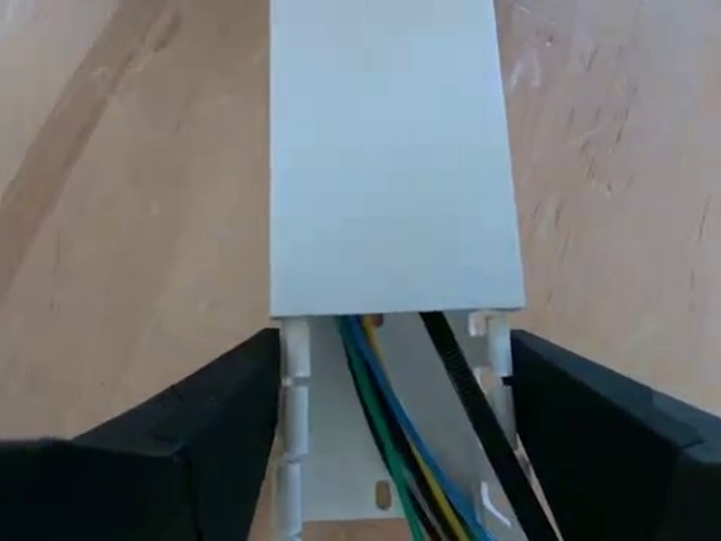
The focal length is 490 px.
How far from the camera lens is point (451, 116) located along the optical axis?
10.2 centimetres

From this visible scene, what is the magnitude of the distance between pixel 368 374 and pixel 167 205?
0.263 feet

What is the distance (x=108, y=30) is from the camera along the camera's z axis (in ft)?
0.521

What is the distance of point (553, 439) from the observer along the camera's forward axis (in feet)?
0.280

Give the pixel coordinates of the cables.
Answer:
(383, 429)

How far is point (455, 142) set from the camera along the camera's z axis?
10.1 centimetres

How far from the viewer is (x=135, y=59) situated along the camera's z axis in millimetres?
157

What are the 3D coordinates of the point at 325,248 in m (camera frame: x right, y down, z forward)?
(-0.007, -0.004, 0.096)

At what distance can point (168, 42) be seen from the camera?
0.522ft

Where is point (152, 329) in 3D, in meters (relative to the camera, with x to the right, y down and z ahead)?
(-0.060, 0.017, 0.138)

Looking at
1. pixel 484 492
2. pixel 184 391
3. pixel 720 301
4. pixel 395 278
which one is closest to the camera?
pixel 184 391

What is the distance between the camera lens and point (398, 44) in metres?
0.105

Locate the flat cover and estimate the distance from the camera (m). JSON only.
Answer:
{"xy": [391, 151], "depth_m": 0.100}

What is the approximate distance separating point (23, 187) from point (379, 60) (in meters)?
0.117

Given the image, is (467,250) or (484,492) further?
(484,492)

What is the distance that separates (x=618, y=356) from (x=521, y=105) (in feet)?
0.275

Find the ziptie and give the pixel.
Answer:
(466, 397)

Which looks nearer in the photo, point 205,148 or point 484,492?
point 484,492

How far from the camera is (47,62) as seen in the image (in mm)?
155

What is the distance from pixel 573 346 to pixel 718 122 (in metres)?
0.092
